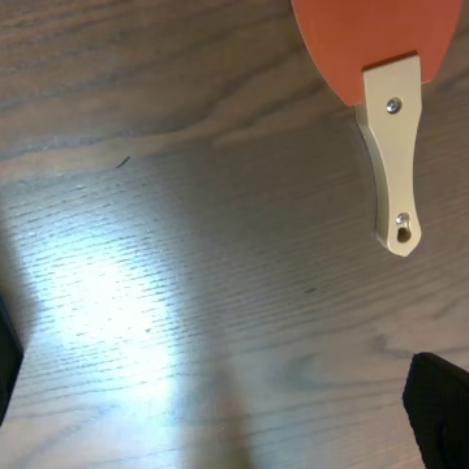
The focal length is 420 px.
Input: Determine if the end effector, advanced 0.08 meters along its pointing direction, would still be short of the orange scraper at pixel column 377, row 41. (Y/N)
Output: Y.
Input: Vertical misalignment, gripper frame, to the orange scraper at pixel column 377, row 41: how much and which way? Round it.
Output: 0.07 meters up.
Input: Would the gripper have to move left or right to meet the orange scraper at pixel column 377, row 41?
Output: Right.
